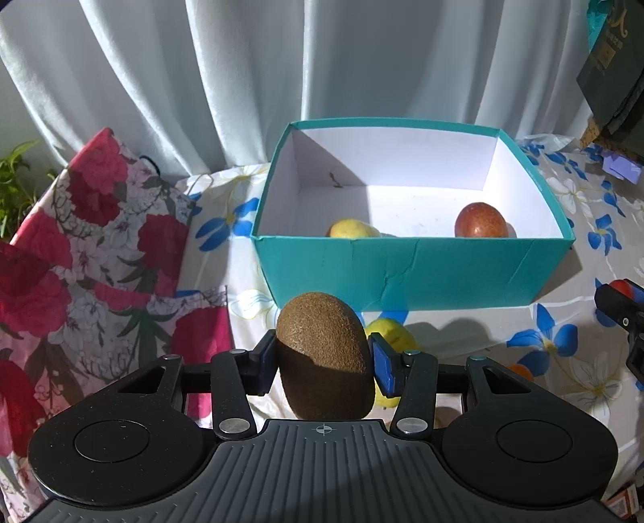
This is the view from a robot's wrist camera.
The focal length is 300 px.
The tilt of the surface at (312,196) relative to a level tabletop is 1 degree.
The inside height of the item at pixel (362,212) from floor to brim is 10.6 cm.
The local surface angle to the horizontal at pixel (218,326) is 0 degrees.
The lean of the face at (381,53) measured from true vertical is 4 degrees.
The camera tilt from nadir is 39 degrees.
